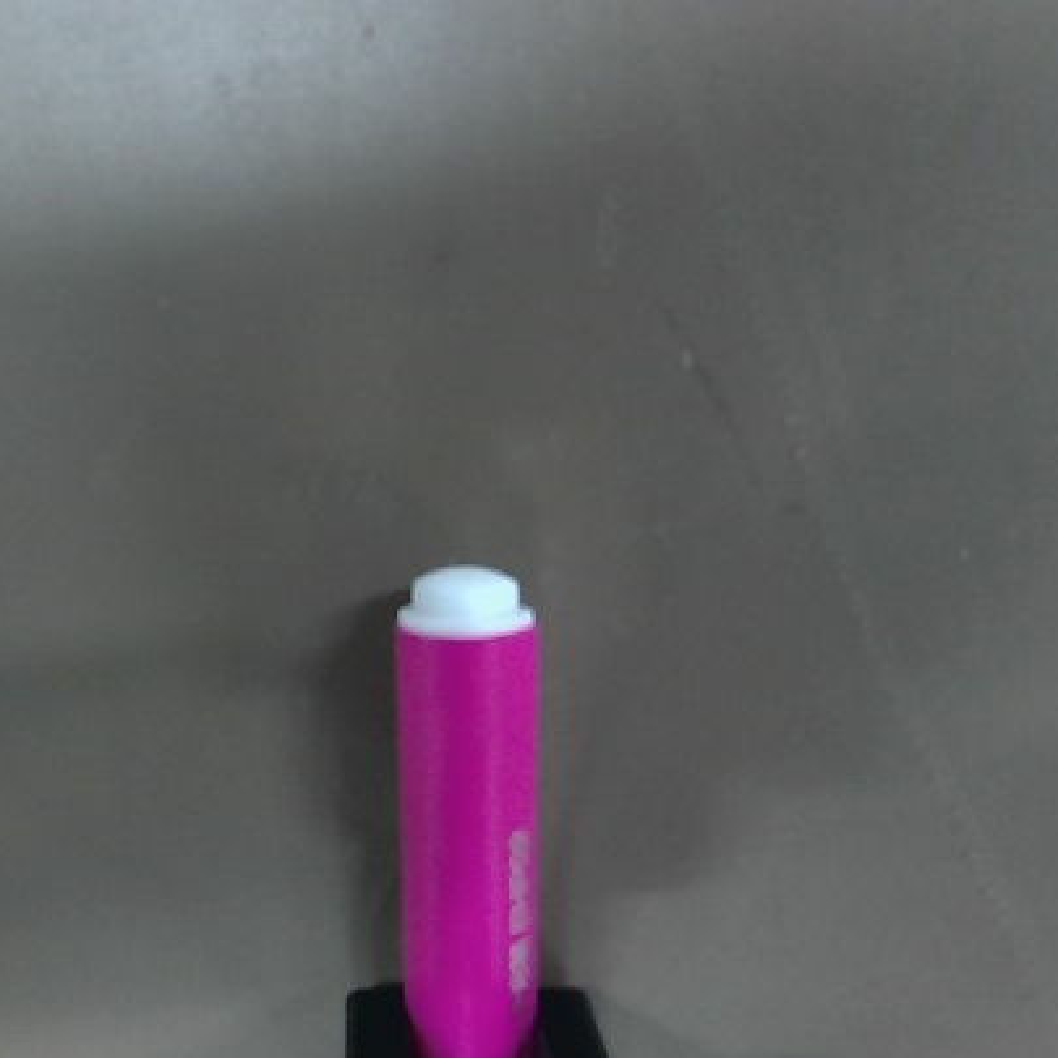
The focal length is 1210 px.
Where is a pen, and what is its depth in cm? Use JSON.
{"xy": [466, 638], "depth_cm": 13.2}
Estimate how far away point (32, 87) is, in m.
0.14
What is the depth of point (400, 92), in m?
0.14
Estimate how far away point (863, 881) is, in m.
0.15
